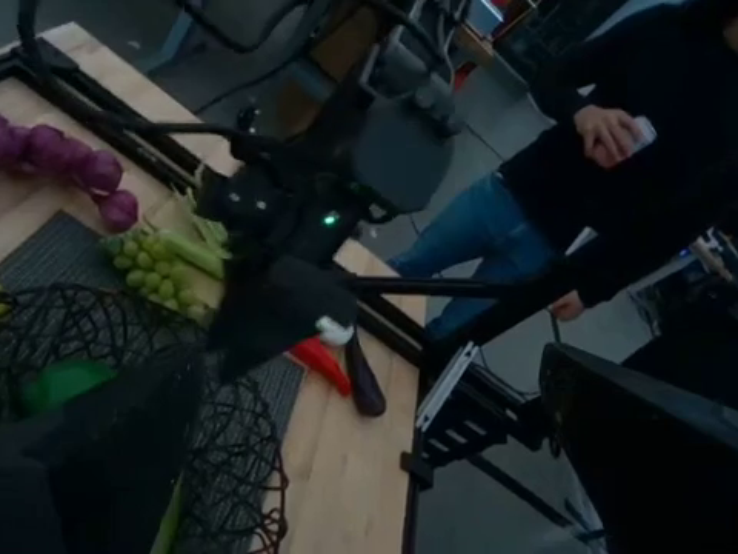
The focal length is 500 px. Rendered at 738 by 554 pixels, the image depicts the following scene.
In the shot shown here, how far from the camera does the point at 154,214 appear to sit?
25.28 inches

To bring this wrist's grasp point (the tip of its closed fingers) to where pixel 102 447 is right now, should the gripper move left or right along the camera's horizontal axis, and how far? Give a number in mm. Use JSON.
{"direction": "left", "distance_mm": 38}

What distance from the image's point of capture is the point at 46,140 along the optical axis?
0.509m

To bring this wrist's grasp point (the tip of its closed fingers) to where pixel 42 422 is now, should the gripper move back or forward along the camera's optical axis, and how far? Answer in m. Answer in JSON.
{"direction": "back", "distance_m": 0.045}

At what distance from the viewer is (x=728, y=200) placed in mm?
556

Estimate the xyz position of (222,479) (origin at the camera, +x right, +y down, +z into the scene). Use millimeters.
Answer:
(-148, 204, 488)

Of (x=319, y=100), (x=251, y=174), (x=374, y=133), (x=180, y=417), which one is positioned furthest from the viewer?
(x=319, y=100)

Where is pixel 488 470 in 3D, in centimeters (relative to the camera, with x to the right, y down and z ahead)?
(51.9, 84.8, 221.0)

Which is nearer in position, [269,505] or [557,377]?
[557,377]

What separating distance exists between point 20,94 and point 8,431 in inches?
28.49

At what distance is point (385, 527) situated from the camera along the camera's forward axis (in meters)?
0.612

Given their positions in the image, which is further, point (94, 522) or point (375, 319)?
point (375, 319)

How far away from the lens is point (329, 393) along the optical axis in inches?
26.54

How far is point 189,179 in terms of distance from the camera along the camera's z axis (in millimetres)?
711

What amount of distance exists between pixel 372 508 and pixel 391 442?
0.106 metres

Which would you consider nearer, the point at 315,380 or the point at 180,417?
the point at 180,417

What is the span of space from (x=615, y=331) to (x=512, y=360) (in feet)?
6.399

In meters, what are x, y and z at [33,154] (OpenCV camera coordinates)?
(-0.362, -0.132, 0.510)

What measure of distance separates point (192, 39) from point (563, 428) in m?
2.843

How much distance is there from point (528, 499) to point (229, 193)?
2.380 meters

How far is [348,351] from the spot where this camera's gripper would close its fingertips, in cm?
62.9

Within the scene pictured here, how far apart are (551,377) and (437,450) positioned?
2.943 ft

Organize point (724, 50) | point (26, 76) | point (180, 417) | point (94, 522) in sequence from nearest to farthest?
point (94, 522) → point (180, 417) → point (26, 76) → point (724, 50)

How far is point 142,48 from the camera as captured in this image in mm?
2355

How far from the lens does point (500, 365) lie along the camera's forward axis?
287.8 cm

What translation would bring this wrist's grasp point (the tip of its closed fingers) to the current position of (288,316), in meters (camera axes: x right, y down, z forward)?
(-0.054, 0.004, 0.200)

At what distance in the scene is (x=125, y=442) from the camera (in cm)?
7.0
